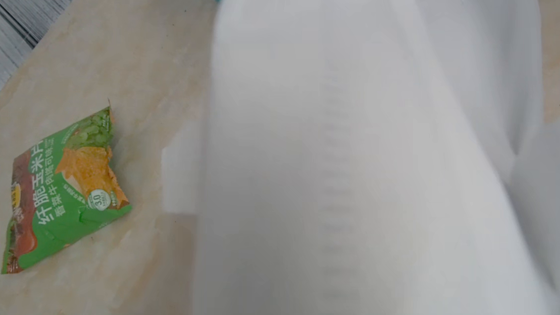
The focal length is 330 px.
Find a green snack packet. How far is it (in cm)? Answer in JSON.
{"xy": [69, 196], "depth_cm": 31.6}
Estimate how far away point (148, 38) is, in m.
0.418
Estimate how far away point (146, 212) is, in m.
0.335
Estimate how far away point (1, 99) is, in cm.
43.8
